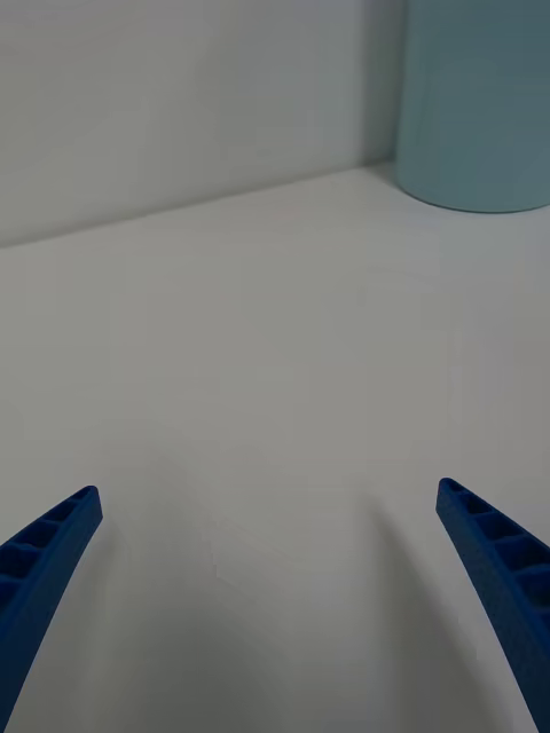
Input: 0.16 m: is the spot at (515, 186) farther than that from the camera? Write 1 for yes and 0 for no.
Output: 1
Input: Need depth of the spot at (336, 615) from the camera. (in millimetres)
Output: 156 mm
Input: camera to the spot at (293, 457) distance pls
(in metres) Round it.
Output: 0.21 m
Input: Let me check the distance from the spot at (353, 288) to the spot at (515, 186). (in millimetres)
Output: 167 mm
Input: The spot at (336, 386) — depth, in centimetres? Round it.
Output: 24 cm
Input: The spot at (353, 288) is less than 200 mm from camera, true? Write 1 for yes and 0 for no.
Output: 0
